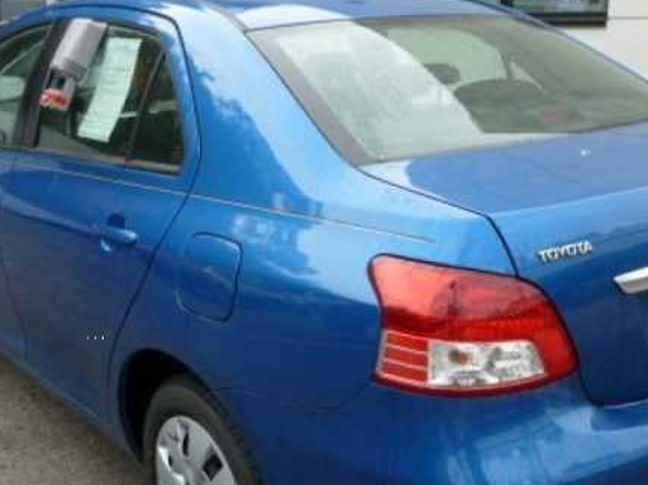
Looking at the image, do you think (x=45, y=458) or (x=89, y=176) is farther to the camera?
(x=45, y=458)

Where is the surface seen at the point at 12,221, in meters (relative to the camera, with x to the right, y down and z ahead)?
(-1.03, -0.07, 3.30)

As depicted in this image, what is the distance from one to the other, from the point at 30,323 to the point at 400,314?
181cm

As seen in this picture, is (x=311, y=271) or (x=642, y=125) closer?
(x=311, y=271)

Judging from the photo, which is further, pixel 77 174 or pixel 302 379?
pixel 77 174

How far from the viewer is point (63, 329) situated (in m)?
3.06

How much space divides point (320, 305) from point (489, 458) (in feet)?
1.52

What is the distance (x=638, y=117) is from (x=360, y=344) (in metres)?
1.27

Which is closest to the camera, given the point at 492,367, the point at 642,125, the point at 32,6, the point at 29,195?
the point at 492,367

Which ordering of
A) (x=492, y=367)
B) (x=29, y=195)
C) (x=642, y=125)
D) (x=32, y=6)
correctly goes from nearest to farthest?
1. (x=492, y=367)
2. (x=642, y=125)
3. (x=29, y=195)
4. (x=32, y=6)

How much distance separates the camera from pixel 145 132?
273cm

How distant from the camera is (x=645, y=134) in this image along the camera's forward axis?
99.4 inches

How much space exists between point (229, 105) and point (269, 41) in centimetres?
27

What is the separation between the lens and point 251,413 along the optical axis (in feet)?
7.25

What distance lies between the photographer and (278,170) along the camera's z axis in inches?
88.6

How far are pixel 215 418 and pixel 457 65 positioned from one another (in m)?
1.22

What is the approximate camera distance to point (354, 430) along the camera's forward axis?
1.98 meters

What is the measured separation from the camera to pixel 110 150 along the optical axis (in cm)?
287

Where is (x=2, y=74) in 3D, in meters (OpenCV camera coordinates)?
(-1.22, -0.64, 3.78)

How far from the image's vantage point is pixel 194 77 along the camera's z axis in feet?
8.46

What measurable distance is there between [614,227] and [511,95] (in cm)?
87

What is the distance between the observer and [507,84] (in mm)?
2808

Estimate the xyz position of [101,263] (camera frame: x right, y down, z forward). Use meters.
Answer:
(-0.62, 0.06, 2.74)
